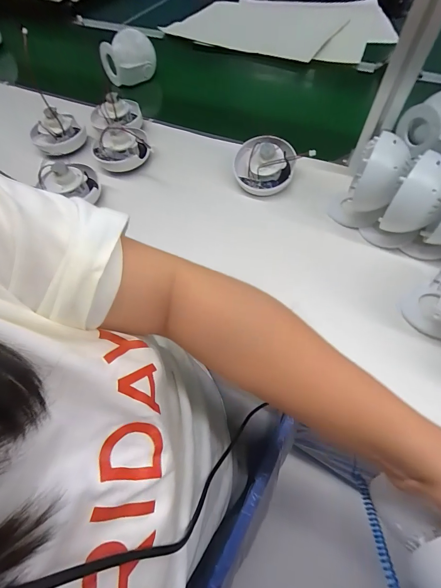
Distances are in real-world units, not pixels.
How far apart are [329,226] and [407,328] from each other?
197mm

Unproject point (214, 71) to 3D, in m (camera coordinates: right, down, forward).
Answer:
(-0.021, -0.726, 0.933)

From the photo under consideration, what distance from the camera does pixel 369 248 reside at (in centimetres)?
44.8

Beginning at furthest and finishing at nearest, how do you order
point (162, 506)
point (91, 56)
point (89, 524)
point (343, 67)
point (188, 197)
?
point (91, 56) > point (343, 67) > point (188, 197) > point (162, 506) > point (89, 524)

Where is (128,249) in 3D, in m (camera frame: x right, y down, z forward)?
(-0.071, -0.034, 0.222)

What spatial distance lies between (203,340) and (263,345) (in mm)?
46

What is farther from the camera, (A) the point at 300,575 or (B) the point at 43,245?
(A) the point at 300,575

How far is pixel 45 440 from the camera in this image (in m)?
0.153

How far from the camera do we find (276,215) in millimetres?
507

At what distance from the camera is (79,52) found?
887mm

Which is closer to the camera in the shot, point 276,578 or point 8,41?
point 276,578

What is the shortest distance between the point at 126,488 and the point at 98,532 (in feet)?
0.074

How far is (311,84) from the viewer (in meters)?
0.858

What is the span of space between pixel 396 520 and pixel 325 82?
1.020 meters

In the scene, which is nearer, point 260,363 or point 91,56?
point 260,363

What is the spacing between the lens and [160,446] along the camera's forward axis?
0.198 m

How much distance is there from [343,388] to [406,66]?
43.8 centimetres

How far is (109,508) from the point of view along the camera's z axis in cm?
16.3

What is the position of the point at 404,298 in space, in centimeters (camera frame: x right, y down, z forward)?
(25.9, 0.6, 40.2)

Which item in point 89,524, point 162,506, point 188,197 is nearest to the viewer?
point 89,524

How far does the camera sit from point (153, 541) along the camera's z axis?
0.172 meters

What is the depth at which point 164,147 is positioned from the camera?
0.593 metres

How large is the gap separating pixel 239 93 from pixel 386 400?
1.127 meters
